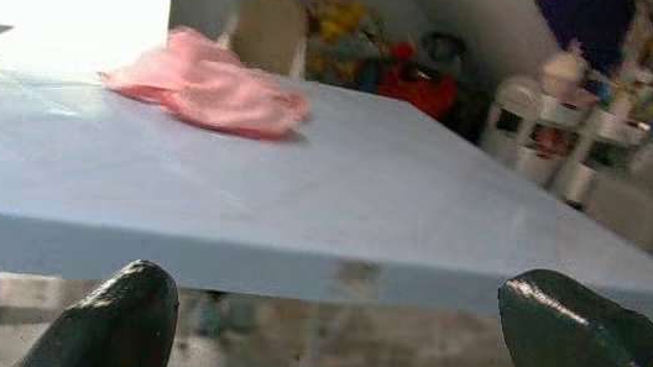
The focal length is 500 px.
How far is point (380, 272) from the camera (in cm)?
33.7
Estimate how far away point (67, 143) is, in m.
0.38
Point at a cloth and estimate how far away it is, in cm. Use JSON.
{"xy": [198, 80], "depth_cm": 53.4}
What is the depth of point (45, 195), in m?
0.29
